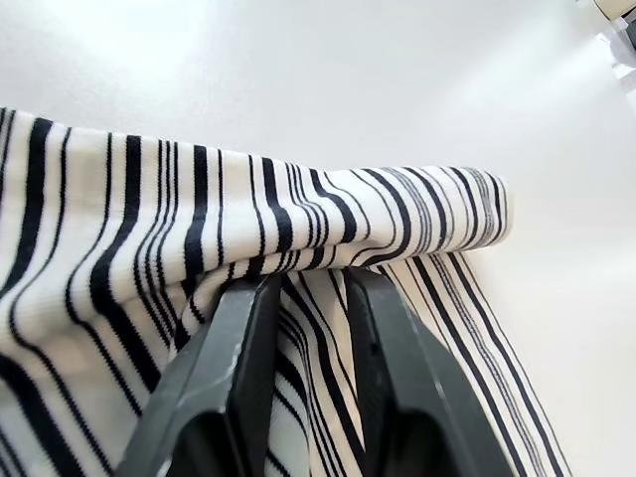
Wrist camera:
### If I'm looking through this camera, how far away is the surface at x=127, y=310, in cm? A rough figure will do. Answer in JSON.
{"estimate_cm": 7}

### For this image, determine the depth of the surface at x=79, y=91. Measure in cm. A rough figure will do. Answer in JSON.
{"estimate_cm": 9}

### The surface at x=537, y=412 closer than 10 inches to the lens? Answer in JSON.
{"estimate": true}

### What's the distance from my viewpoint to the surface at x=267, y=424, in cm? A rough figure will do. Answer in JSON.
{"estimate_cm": 7}

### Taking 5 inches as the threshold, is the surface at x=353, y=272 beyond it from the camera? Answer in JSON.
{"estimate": false}

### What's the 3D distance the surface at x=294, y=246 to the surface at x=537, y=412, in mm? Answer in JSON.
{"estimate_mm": 131}

